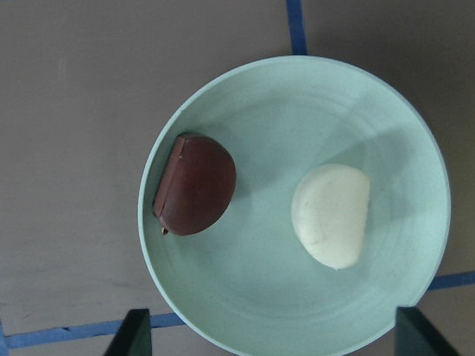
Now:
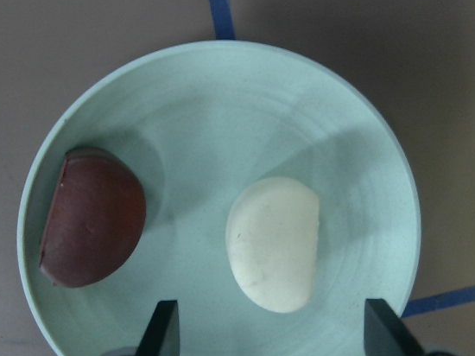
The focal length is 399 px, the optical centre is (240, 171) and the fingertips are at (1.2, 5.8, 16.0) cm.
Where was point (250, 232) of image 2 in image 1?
[315, 201]
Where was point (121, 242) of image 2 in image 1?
[217, 204]
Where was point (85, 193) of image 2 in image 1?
[196, 164]
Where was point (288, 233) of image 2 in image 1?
[344, 204]
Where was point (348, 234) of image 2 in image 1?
[390, 215]
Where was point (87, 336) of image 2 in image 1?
[179, 281]
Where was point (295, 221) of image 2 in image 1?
[350, 197]
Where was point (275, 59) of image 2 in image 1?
[339, 71]
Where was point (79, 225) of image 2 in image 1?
[191, 188]
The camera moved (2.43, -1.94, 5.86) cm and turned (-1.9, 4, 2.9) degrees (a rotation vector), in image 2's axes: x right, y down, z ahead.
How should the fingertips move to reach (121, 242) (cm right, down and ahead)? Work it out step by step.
Same point in image 1: (217, 204)
Lens distortion: small
Without the rotation = (217, 204) rotated by (1.9, -4, -2.9) degrees = (190, 193)
Shift in x = 190 - 121 = 69 px
Pixels from centre = 190 - 240 = -50 px
Depth = (focal length * move right - pixels from centre * move ahead) / shift = (399 * 2.43 - (-50) * 5.86) / 69 = (969.57 - (-293)) / 69 = 1262.57 / 69 = 18.3 cm
Right of the camera = (x - centre x) * depth / focal length = (121 - 240) * 18.3 / 399 = -5.5 cm
Down from the camera = (y - centre y) * depth / focal length = (242 - 171) * 18.3 / 399 = 3.3 cm
From the fingertips = (right, down, depth) - fingertips = (-5.5, 3.3, 18.3) - (1.2, 5.8, 16.0) = (-6.7, -2.5, 2.3) cm
Between the fingers? no
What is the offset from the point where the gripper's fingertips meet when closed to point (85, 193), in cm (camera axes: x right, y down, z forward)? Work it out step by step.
Same point in image 1: (196, 164)
Lens distortion: small
Without the rotation = (196, 164) rotated by (1.9, -4, -2.9) degrees = (167, 154)
Shift in x = 167 - 85 = 82 px
Pixels from centre = 167 - 240 = -73 px
Depth = (focal length * move right - pixels from centre * move ahead) / shift = (399 * 2.43 - (-73) * 5.86) / 82 = (969.57 - (-427.78)) / 82 = 1397.35 / 82 = 17.0 cm
Right of the camera = (x - centre x) * depth / focal length = (85 - 240) * 17.0 / 399 = -6.6 cm
Down from the camera = (y - centre y) * depth / focal length = (193 - 171) * 17.0 / 399 = 0.9 cm
From the fingertips = (right, down, depth) - fingertips = (-6.6, 0.9, 17.0) - (1.2, 5.8, 16.0) = (-7.8, -4.9, 1.0) cm
Between the fingers? no
